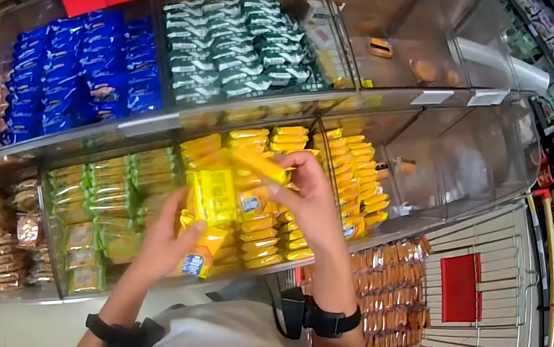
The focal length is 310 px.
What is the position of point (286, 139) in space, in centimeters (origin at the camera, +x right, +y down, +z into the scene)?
(1.9, -6.9, 63.4)

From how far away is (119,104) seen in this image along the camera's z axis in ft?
1.551

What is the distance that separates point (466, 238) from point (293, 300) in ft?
2.581

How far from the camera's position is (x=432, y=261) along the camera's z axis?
0.972 meters

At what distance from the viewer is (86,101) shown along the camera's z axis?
429mm

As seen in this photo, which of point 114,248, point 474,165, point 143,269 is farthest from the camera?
point 474,165

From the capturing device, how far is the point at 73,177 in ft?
1.780

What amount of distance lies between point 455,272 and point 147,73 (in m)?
1.029

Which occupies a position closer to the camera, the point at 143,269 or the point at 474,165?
the point at 143,269

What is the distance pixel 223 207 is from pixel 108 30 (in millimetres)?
387

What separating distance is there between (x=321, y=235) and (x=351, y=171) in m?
0.389

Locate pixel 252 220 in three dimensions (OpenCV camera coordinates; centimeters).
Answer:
(-4.7, 9.1, 60.8)

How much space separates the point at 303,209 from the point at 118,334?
0.265 meters

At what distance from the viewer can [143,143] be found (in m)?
0.586

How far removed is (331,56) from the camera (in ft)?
1.984

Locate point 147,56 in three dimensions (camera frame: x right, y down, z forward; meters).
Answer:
(-0.228, -0.217, 0.508)

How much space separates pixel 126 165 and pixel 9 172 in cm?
28.6

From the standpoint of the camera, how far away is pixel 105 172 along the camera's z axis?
557 millimetres

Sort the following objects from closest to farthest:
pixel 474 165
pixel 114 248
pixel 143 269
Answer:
1. pixel 143 269
2. pixel 114 248
3. pixel 474 165

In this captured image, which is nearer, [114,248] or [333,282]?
[333,282]

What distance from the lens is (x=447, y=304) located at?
34.40 inches

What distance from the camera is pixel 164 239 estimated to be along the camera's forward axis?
0.356 meters
